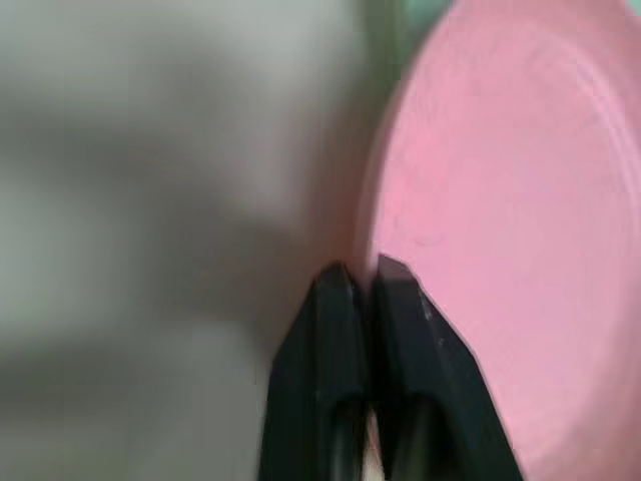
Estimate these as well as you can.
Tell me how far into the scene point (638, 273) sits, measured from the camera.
7.3 in.
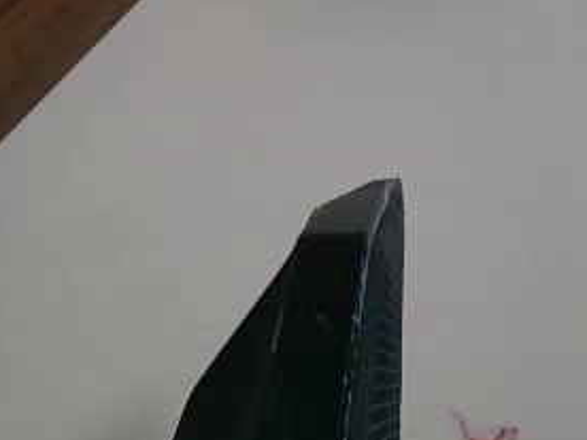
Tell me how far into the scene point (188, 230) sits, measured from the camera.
7.2 in.
